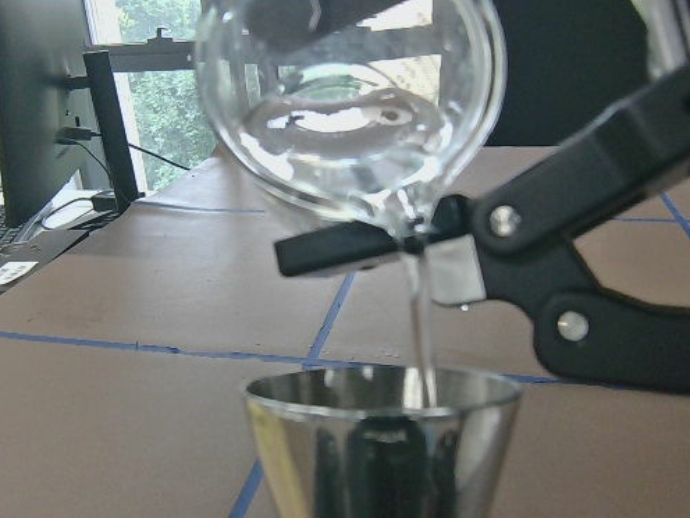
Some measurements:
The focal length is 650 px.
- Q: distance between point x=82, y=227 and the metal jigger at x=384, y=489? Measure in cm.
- 107.8 cm
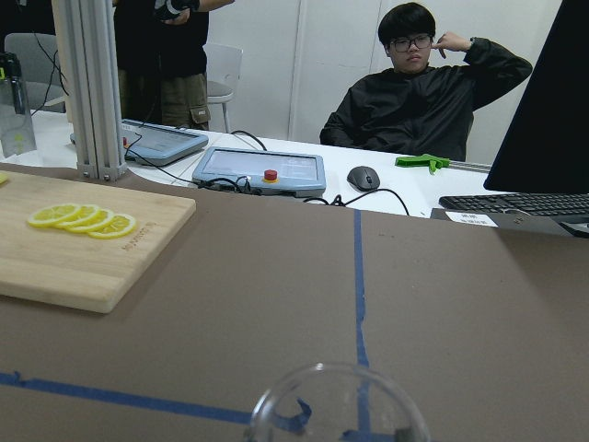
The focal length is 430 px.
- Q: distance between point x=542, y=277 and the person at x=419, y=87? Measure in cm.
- 121.3 cm
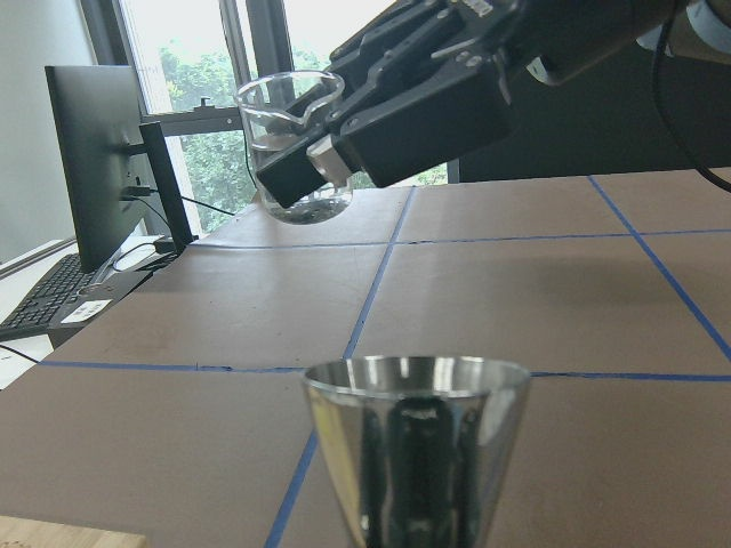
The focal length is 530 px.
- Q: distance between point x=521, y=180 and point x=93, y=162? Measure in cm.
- 89.3 cm
